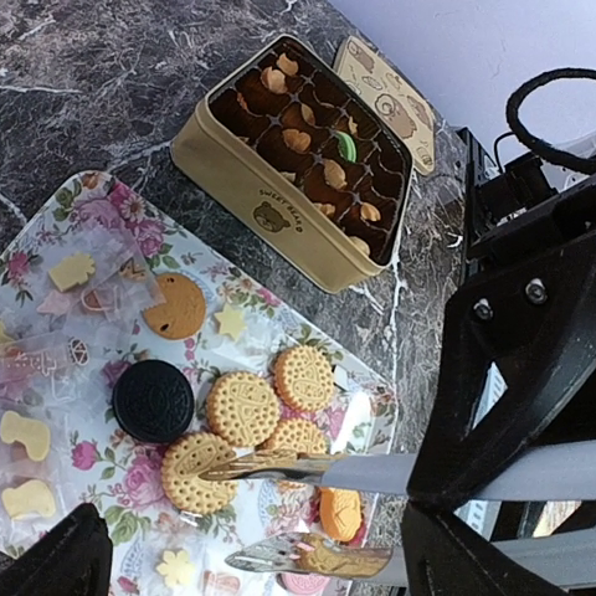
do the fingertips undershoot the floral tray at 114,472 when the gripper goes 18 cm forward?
no
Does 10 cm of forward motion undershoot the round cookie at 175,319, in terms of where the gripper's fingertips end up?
yes
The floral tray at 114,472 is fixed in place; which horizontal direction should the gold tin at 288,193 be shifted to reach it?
left
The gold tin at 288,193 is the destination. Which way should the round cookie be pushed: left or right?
right
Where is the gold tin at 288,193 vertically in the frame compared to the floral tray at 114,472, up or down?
up
